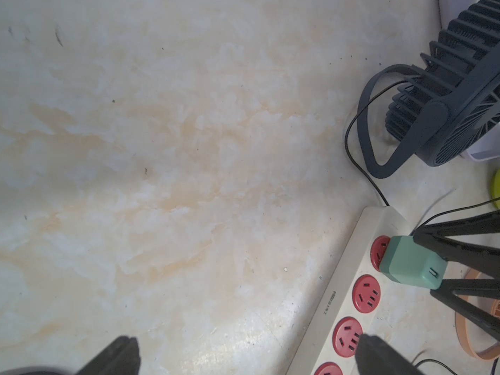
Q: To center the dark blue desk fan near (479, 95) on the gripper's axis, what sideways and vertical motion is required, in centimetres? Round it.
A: 18 to the right and 8 up
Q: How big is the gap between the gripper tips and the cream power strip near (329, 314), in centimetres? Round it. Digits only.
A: 17
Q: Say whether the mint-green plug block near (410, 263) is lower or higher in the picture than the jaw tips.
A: higher
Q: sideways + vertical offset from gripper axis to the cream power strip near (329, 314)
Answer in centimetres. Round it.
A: 9 to the right and 11 down
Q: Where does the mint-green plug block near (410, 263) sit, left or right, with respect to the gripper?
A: right
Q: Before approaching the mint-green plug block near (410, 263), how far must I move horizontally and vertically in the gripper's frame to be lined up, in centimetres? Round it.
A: 15 to the right and 5 down
